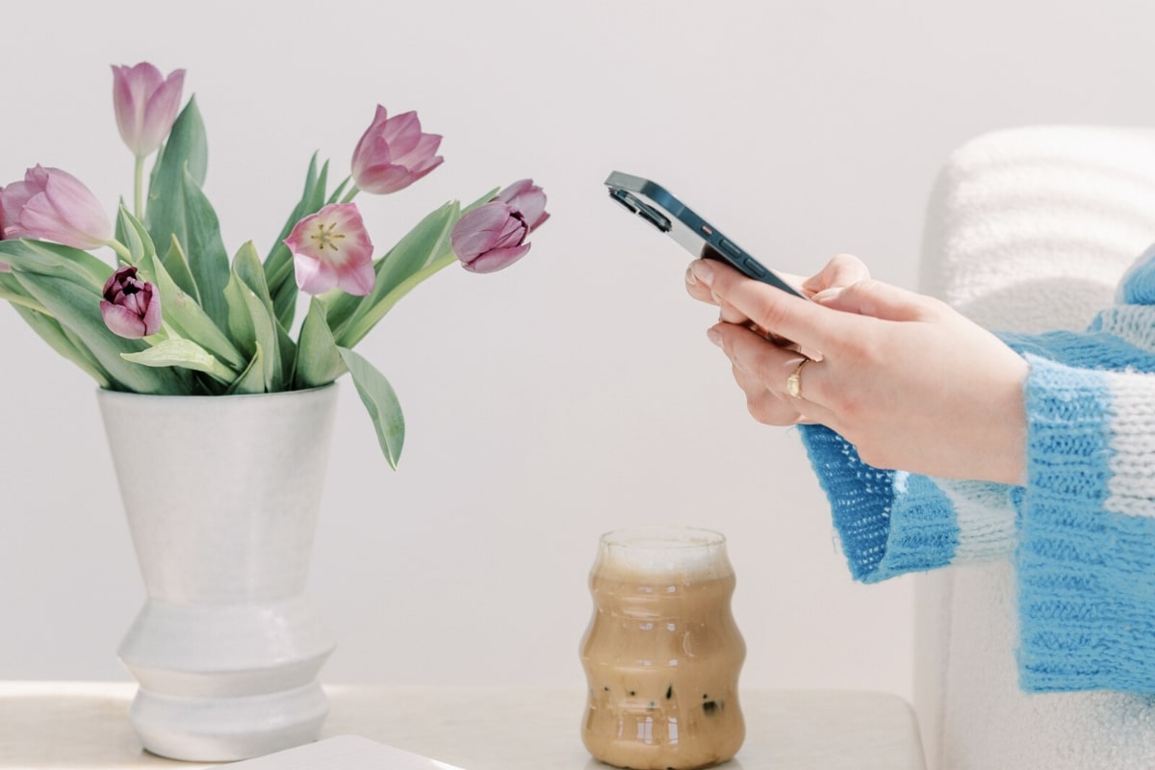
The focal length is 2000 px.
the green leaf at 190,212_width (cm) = 3.9
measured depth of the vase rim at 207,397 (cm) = 113.3
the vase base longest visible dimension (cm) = 11.1
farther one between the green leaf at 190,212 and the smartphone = green leaf
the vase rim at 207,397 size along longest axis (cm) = 13.9
